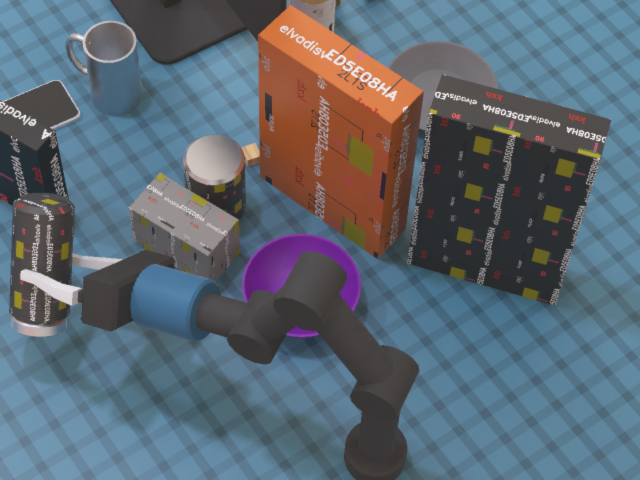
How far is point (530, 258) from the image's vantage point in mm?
1869

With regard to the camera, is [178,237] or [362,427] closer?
[362,427]

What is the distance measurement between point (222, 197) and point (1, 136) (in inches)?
10.63

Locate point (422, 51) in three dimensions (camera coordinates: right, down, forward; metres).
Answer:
(0.136, -0.250, 2.117)

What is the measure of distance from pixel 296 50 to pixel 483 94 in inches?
8.57

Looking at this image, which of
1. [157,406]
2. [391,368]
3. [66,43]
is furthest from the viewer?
[66,43]

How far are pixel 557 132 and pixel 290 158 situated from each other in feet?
1.25

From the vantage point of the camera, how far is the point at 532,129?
66.50 inches

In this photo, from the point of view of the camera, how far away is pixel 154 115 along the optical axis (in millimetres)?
2073

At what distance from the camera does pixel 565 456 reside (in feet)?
6.02

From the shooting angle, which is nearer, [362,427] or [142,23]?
[362,427]

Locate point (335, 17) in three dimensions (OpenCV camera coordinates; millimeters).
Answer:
(21, -302, 2167)

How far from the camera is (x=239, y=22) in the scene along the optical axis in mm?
2145

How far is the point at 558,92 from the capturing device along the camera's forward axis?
6.921 ft

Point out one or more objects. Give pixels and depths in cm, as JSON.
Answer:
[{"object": "can", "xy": [217, 172], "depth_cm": 189.7}, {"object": "box", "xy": [185, 228], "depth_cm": 189.3}]

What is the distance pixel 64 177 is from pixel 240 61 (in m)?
0.32

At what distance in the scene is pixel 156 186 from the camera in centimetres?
192.3

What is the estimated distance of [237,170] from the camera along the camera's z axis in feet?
6.23
